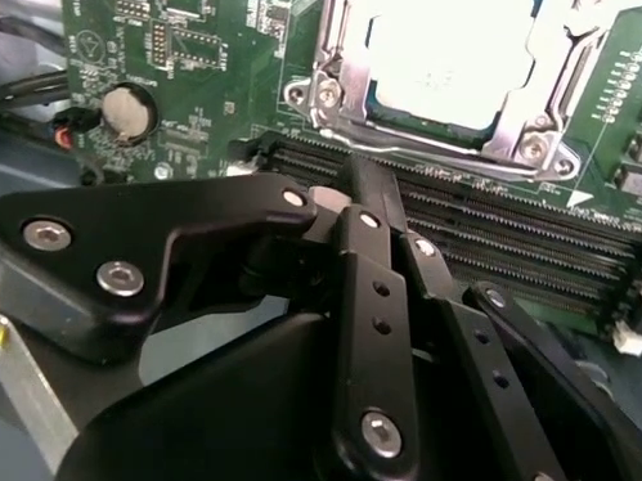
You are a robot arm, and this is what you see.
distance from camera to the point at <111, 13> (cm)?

18.6

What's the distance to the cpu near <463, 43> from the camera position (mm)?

151

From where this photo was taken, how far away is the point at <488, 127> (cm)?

16.3

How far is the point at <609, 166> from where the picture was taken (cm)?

16.4

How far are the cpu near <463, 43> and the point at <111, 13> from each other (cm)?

12.9

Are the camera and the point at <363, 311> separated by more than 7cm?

yes

